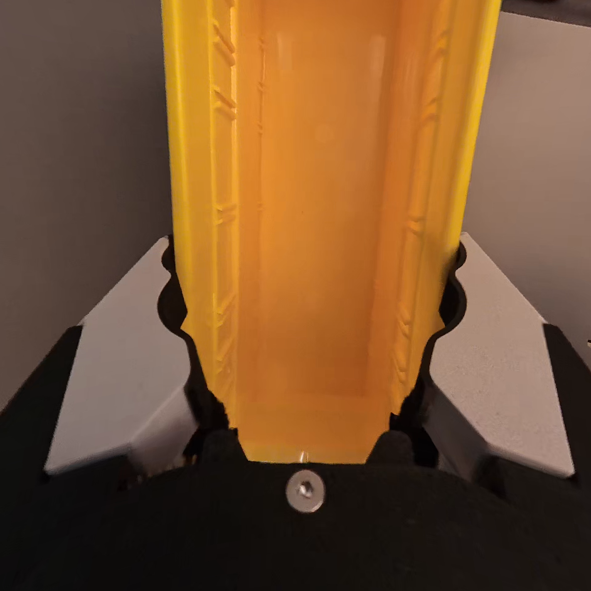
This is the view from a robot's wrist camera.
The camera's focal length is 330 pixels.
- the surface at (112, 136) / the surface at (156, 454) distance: 0.296 m
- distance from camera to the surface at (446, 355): 0.076 m
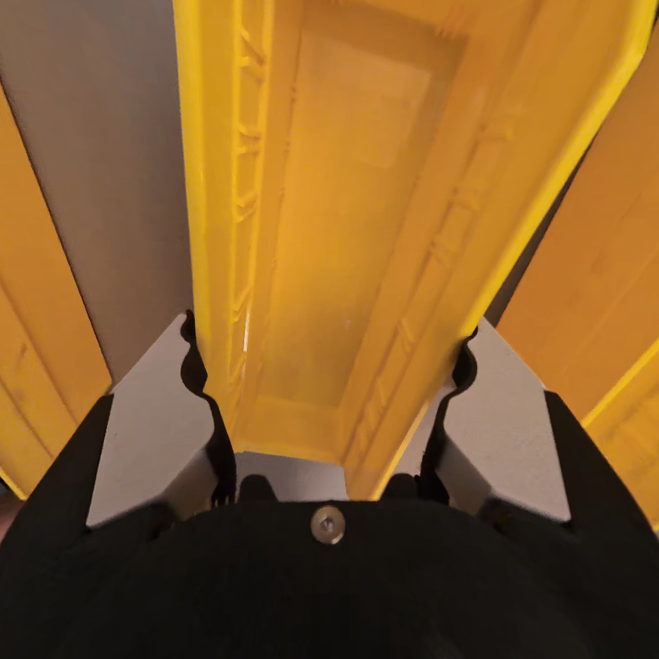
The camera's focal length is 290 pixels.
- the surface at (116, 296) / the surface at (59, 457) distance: 0.188 m
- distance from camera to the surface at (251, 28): 0.092 m
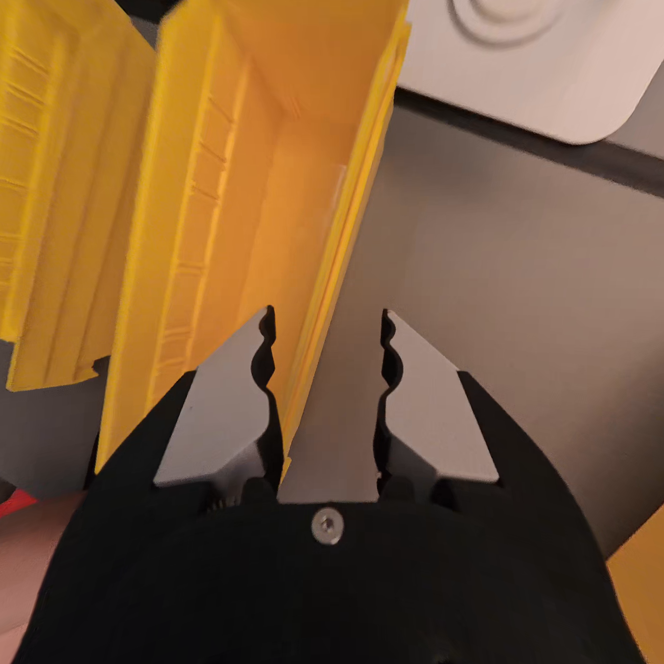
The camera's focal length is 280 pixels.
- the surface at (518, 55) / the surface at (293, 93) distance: 0.167 m
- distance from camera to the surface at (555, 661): 0.037 m
